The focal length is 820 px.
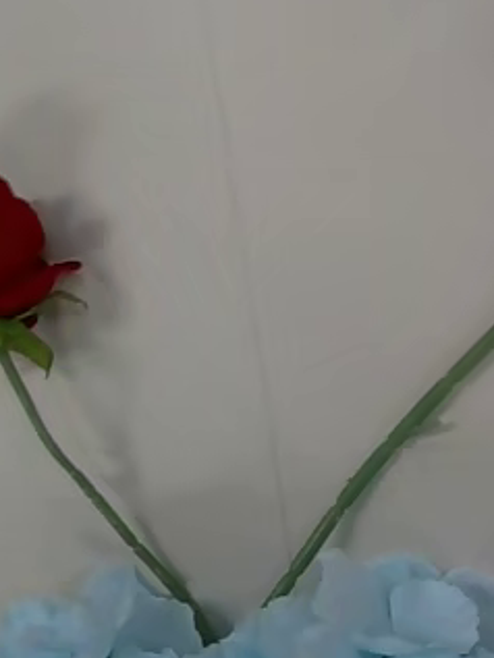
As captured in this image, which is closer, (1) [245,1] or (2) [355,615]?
(2) [355,615]

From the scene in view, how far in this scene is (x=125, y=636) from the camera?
1.082 feet

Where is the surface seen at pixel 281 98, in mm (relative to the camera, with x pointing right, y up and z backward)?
(13, 88, -313)

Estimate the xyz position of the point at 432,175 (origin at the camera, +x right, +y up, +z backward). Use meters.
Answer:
(0.064, 0.054, -0.289)

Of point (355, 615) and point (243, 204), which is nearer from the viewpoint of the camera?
point (355, 615)

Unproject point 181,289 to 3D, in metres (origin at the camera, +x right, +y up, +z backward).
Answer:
(-0.028, 0.017, -0.346)

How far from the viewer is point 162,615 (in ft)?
1.123

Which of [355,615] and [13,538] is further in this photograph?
[13,538]

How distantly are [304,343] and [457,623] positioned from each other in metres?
0.113

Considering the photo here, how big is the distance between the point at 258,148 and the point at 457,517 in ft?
0.516

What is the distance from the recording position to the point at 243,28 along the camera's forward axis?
0.316 m

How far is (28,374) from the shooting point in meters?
0.396

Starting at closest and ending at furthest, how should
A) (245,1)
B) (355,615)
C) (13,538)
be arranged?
(355,615)
(245,1)
(13,538)

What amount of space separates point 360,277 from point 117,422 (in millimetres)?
136

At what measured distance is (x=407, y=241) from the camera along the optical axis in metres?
0.296

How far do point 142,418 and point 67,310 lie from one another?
0.205ft

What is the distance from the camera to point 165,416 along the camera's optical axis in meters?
0.358

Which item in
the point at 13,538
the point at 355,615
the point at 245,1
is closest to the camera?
the point at 355,615

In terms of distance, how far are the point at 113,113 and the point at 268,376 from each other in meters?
0.133

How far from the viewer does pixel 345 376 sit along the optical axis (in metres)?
0.314

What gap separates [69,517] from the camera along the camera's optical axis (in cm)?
39.4

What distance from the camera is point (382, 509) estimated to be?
314 millimetres

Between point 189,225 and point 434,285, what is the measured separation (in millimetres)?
105
